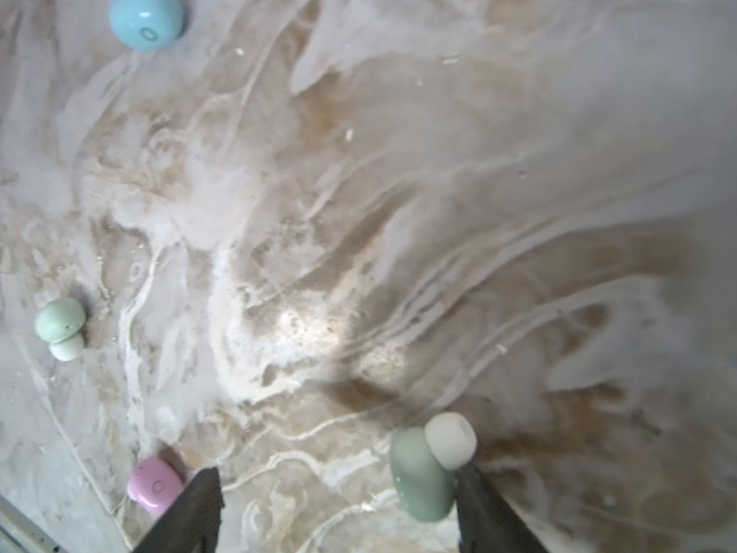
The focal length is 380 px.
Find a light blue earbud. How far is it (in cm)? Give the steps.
Location: (148, 11)
Edges: (110, 9), (179, 0)
Size in the image = √((179 - 110)² + (9 - 0)²) = 70 px
Actual size ≈ 2.0 cm
Depth = focal length · actual size / size in the image = 380 · 2.0 / 70 = 10.9 cm
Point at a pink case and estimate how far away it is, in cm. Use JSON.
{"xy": [155, 484], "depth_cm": 14.9}
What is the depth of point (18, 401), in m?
0.21
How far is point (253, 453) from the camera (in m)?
0.14
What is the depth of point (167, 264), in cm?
13.7
